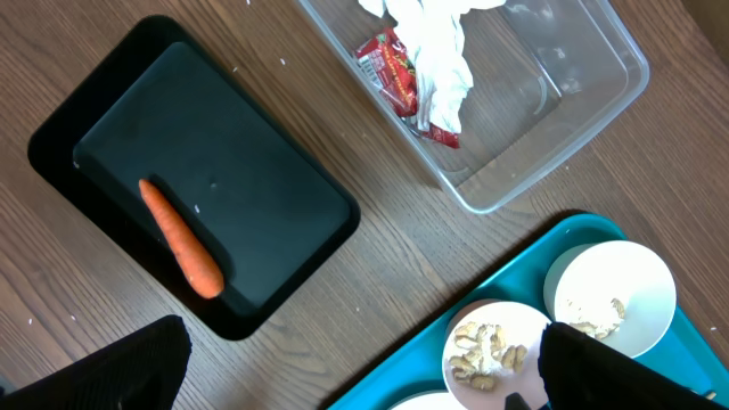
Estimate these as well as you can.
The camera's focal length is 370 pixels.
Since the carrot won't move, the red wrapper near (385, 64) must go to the left in the image to meet it.
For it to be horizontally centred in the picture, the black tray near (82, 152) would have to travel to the right.
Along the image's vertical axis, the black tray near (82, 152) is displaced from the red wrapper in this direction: down.
